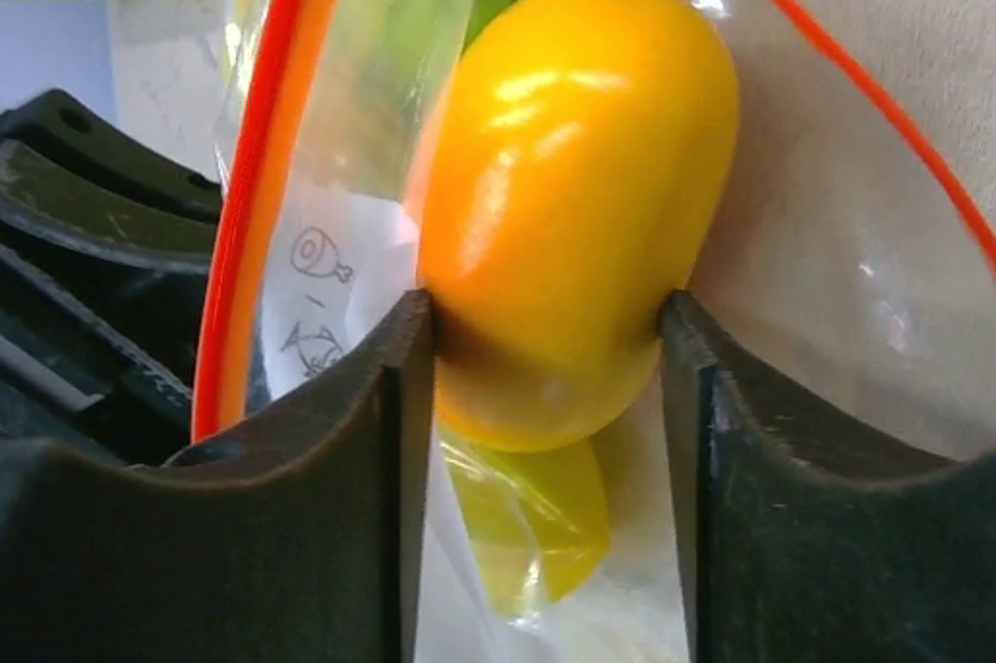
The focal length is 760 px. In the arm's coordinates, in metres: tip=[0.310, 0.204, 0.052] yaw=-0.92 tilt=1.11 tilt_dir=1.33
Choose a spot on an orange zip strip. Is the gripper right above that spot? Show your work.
Orange zip strip: pixel (287, 99)
Going straight down, the gripper lands at: (552, 305)
Gap right in the image ≈ 0.016 m, ignoring height (the point only appears left of the landing spot because of the viewpoint)
Gap up in the image ≈ 0.038 m
Image right, in the arm's axes = (cos(yaw), sin(yaw)) = (cos(-0.92), sin(-0.92)) = (0.606, -0.796)
Image up, in the arm's axes = (-sin(yaw), cos(yaw)) = (0.796, 0.606)
Move = gap right × image right + gap up × image up = 0.016 × (0.606, -0.796) + 0.038 × (0.796, 0.606) = (0.040, 0.010) m
Goal = tip + move = (0.310, 0.204) + (0.040, 0.010) = (0.350, 0.214) m
Length of the move = √(0.040² + 0.010²) = 0.041 m
Lined up (within 0.02 m)? 0.041 ≥ 0.02, so no
